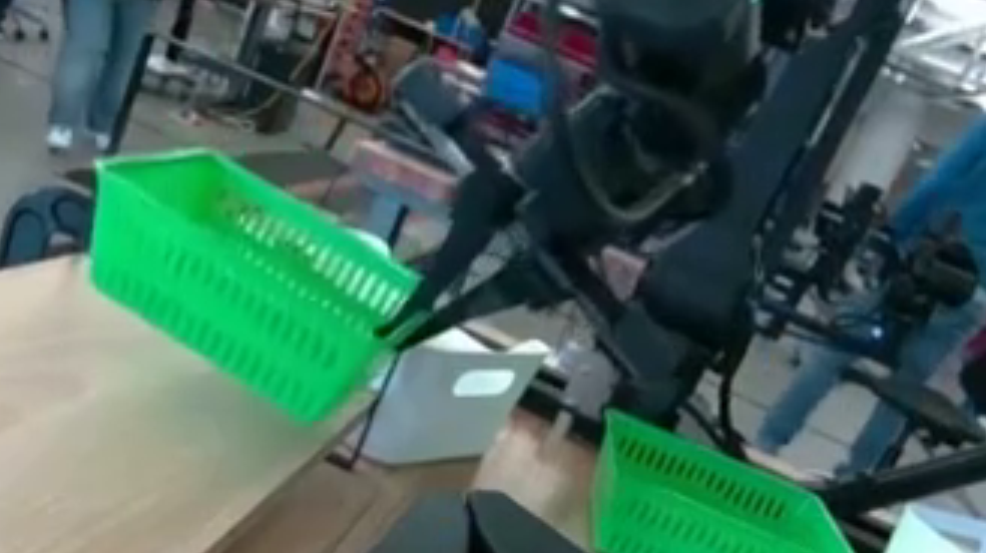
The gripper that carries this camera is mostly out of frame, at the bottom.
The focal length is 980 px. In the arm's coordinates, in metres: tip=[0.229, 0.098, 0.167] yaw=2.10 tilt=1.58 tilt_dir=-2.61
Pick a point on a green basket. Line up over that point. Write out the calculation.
Green basket: at (226, 259)
Spot straight below the gripper: below the image
Offset right in the image ~ -0.066 m
Offset up in the image ~ 0.341 m
Image right, in the arm's axes = (cos(yaw), sin(yaw)) = (cos(2.10), sin(2.10)) = (-0.505, 0.863)
Image up, in the arm's axes = (-sin(yaw), cos(yaw)) = (-0.863, -0.505)
Move = offset right * image right + offset up * image up = -0.066 * (-0.505, 0.863) + 0.341 * (-0.863, -0.505) = (-0.261, -0.229) m
Target = tip + move = (0.229, 0.098) + (-0.261, -0.229) = (-0.032, -0.131) m
Distance to move = sqrt((-0.261)**2 + (-0.229)**2) = 0.347 m
Lined up to begin with (within 0.02 m)? 0.347 >= 0.02, so no
